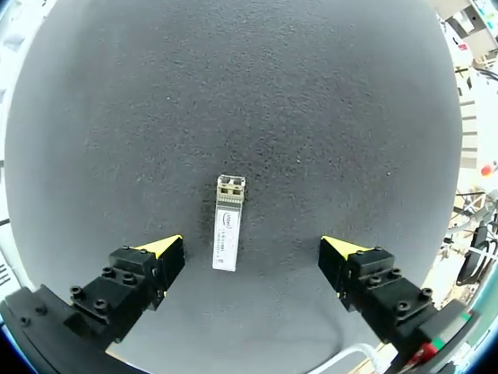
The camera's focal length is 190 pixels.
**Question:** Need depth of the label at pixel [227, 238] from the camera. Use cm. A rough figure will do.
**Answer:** Approx. 9 cm.

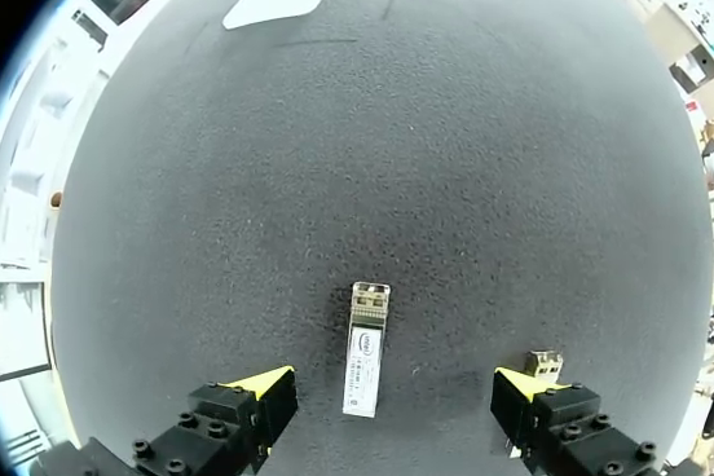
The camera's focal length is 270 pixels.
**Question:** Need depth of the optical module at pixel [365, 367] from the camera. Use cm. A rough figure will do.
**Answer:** Approx. 10 cm.

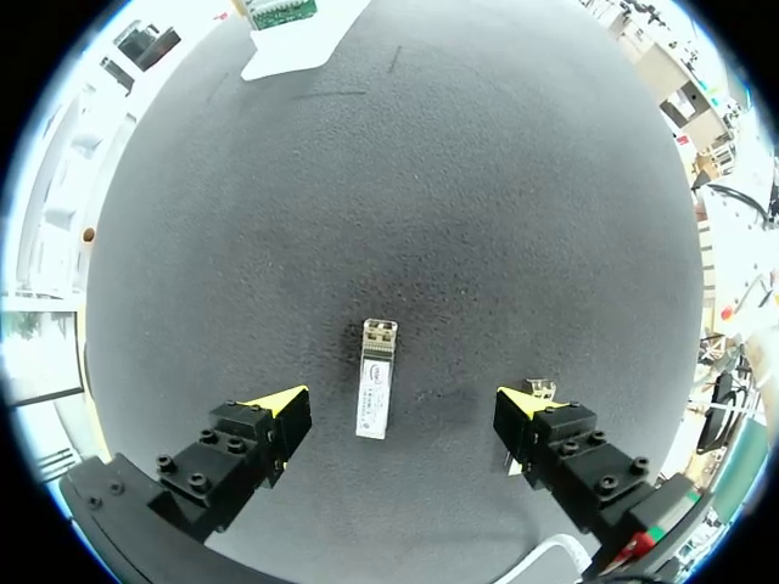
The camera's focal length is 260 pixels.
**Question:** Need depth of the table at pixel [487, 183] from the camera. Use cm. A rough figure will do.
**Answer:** Approx. 12 cm.

